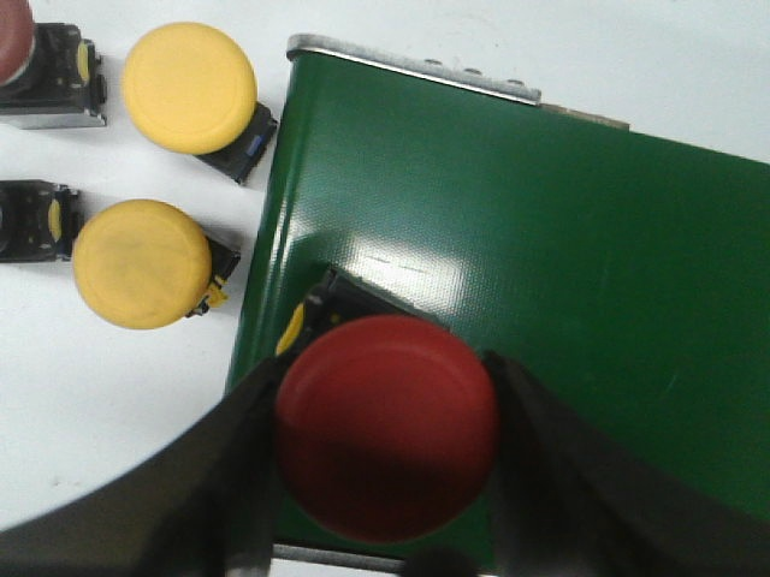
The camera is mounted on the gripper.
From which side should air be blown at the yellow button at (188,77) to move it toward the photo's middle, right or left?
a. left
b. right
a. left
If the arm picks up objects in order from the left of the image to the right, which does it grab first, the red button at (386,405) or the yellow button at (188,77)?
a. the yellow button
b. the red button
a. the yellow button
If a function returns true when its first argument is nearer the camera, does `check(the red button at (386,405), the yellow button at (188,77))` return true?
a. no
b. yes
b. yes
